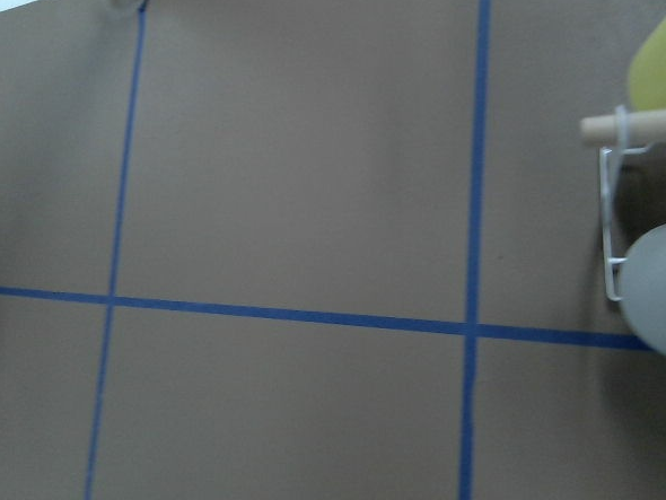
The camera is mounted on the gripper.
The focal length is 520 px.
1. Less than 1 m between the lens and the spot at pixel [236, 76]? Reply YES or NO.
YES
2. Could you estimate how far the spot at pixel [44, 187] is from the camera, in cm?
65.7 cm
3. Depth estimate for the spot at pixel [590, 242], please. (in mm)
371 mm
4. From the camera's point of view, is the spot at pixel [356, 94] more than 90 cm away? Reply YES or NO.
NO
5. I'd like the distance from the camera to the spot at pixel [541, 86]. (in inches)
15.8 in
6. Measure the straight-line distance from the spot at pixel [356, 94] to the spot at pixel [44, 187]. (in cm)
42.7 cm
